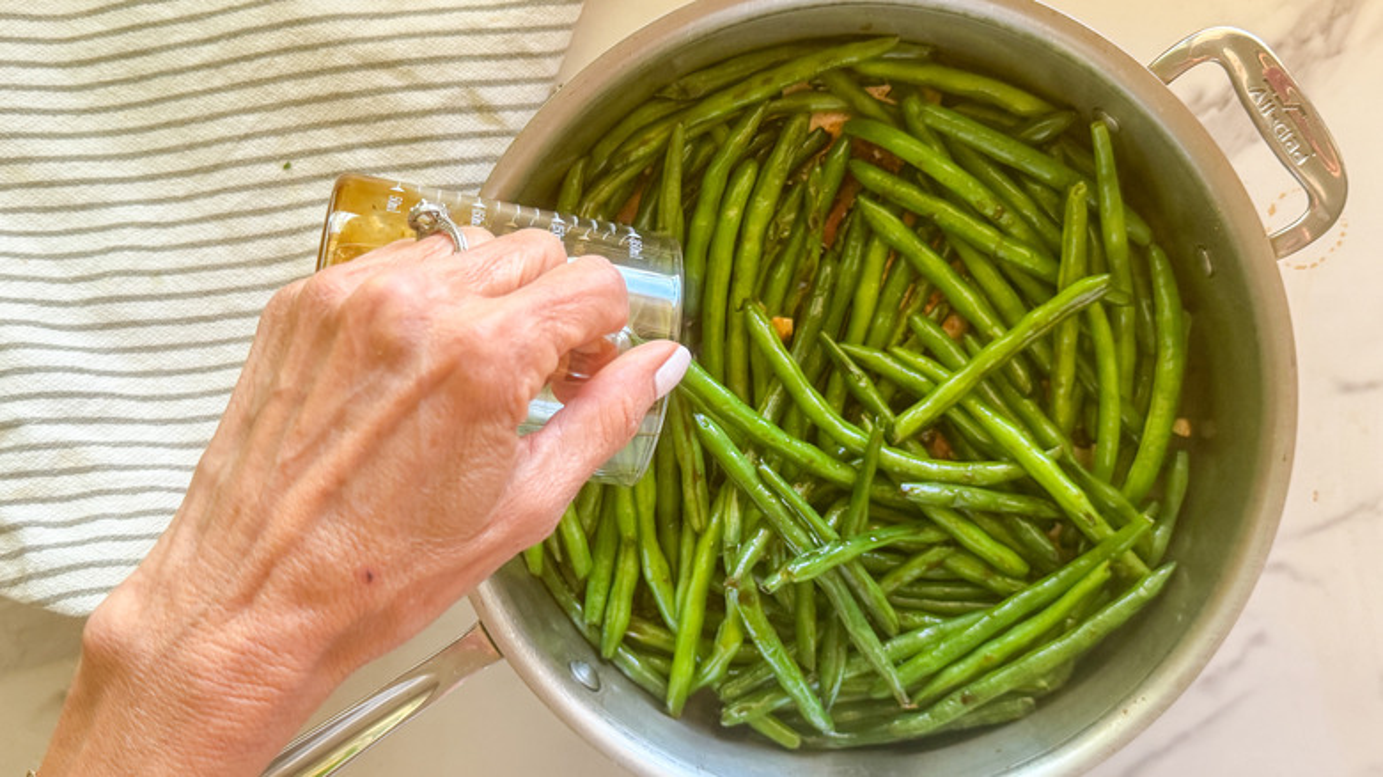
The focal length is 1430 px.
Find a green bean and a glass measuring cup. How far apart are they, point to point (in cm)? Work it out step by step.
Green bean: pixel (1016, 667), depth ≈ 48.0 cm
Glass measuring cup: pixel (612, 242), depth ≈ 46.9 cm
Difference across the image ≈ 19.6 cm
Depth difference = 48.0 - 46.9 = 1.1 cm
Total distance = sqrt(difference across the image^2 + depth difference^2) = sqrt(19.6^2 + 1.1^2) = 19.6 cm
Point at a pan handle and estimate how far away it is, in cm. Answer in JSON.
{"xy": [1272, 123], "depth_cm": 44.1}
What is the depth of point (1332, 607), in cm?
51.9
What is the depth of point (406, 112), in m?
0.50
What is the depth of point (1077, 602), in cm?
48.2
